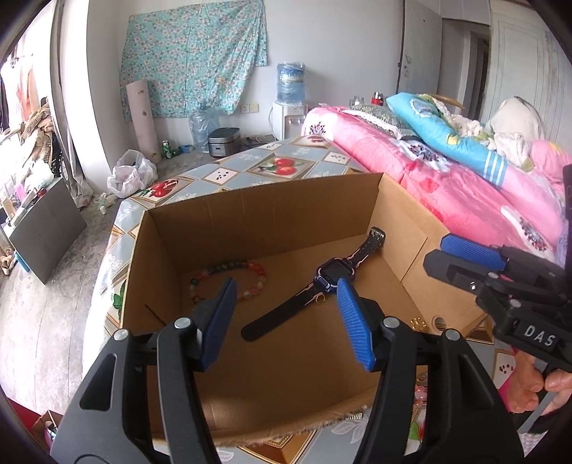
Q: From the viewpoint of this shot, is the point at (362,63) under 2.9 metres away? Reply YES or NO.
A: YES
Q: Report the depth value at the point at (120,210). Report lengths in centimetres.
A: About 38.6 centimetres from the camera.
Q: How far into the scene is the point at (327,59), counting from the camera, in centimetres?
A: About 163.5 centimetres.
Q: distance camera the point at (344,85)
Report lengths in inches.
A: About 73.0 inches from the camera.
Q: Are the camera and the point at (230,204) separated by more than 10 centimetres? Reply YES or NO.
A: YES
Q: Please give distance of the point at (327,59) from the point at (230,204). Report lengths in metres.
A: About 2.164 metres, straight-line.
